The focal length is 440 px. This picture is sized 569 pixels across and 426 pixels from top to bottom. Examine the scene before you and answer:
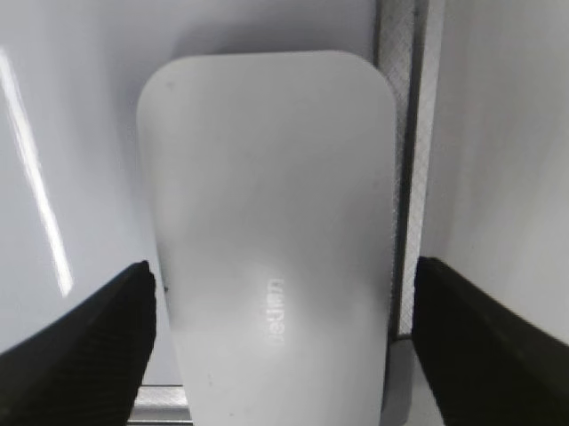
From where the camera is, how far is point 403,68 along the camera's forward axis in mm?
124

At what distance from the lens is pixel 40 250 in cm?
15.6

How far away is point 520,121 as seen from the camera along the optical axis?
13.7 centimetres

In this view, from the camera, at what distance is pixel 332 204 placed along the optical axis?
11.3 cm

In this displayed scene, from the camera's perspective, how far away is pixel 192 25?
12.3cm

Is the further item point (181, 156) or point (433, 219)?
point (433, 219)

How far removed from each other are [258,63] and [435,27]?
0.05 m

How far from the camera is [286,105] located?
106 millimetres

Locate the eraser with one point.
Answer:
[271,240]

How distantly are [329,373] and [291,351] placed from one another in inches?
0.59

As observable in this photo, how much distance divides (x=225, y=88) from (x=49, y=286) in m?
0.11

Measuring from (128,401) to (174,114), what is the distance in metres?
0.07

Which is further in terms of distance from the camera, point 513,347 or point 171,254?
point 171,254

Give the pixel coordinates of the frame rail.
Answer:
(408, 133)

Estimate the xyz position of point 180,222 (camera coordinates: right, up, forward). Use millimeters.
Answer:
(-28, -7, 114)

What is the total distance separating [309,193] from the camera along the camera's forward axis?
0.367ft

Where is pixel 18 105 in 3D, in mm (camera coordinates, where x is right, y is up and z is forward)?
(-82, 28, 134)

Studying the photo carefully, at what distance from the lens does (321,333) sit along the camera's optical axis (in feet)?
0.41

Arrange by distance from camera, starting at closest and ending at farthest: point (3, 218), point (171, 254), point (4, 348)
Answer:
point (171, 254) < point (3, 218) < point (4, 348)
